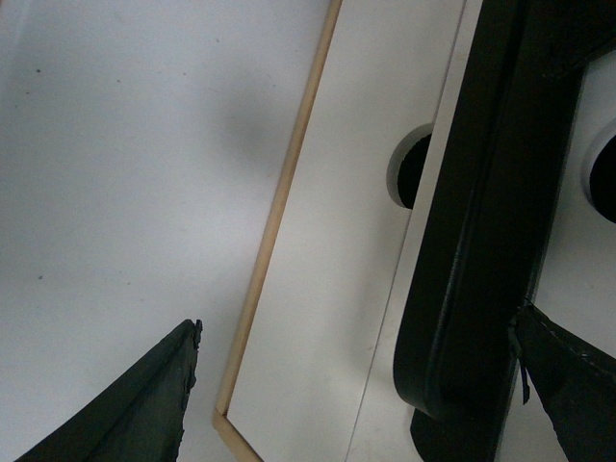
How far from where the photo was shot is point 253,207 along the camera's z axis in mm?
266

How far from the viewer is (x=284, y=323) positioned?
22.2cm

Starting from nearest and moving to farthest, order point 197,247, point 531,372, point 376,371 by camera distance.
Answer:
point 531,372 → point 376,371 → point 197,247

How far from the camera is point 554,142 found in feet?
0.385

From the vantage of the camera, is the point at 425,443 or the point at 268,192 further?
the point at 268,192

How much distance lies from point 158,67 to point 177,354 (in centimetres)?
19.2

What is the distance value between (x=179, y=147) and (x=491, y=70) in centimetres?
17.8

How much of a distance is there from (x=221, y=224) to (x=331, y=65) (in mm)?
129

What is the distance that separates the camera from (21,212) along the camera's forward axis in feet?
0.623

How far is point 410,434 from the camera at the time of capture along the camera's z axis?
133 mm

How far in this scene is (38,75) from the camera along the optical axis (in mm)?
189

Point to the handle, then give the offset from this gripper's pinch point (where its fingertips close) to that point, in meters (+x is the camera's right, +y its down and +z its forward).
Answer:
[473, 242], offset (0.038, -0.021, 0.006)

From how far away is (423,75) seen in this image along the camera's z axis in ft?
0.584

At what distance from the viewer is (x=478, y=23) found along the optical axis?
0.397 feet

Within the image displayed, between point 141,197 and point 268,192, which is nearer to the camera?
point 141,197

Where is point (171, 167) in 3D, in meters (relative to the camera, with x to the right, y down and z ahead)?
(-0.082, -0.041, 0.230)

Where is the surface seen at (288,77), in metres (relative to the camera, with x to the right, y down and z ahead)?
(-0.014, -0.113, 0.273)

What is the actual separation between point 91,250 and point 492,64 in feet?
0.679
